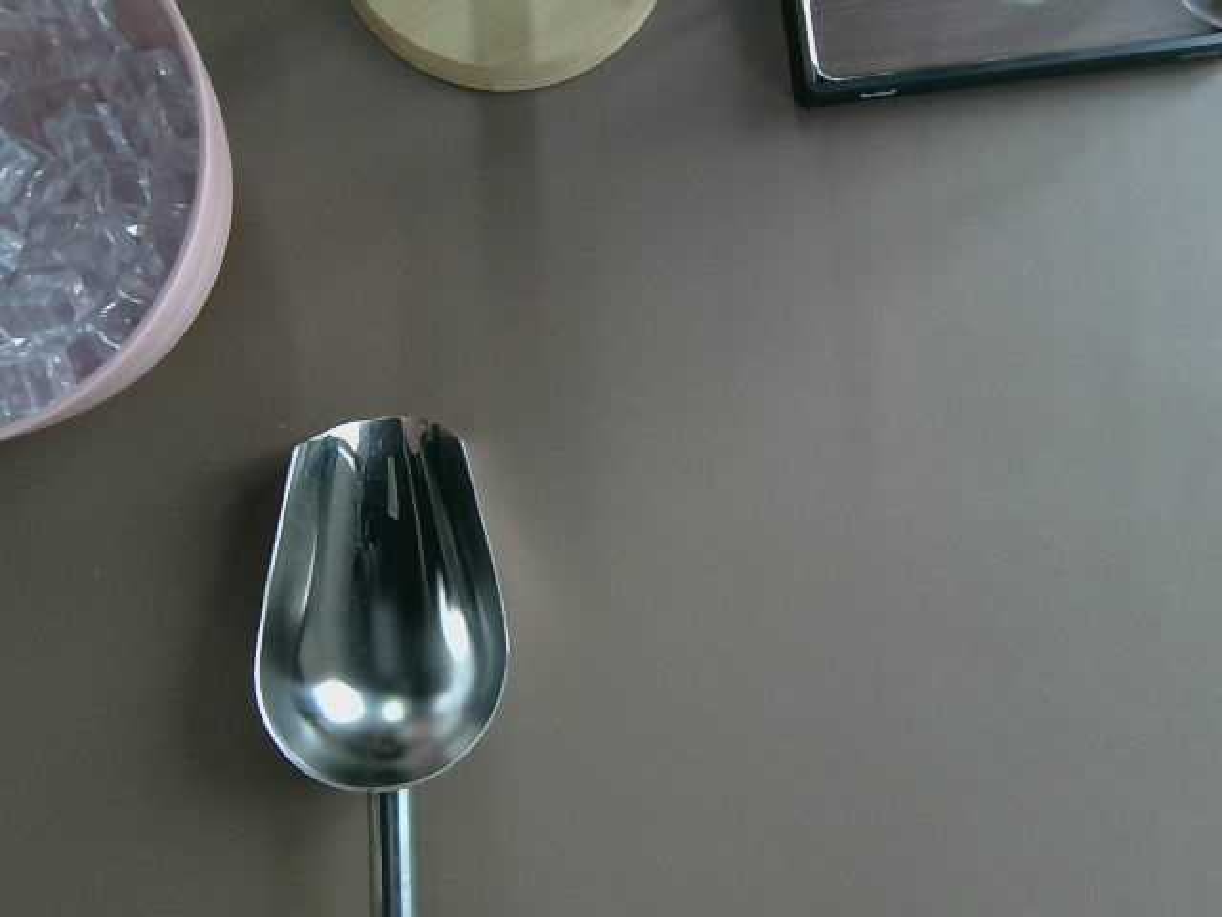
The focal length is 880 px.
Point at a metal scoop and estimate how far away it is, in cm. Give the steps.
Location: (384, 640)
Endpoints: (256, 647), (502, 683)
Apparent size = √((502 - 256)² + (683 - 647)²) = 249 px
Physical size ≈ 9.8 cm
Depth = focal length · physical size / apparent size = 880 · 9.8 / 249 = 34.6 cm
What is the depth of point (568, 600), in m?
0.39
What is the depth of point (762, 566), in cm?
38.8
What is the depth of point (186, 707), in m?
0.38
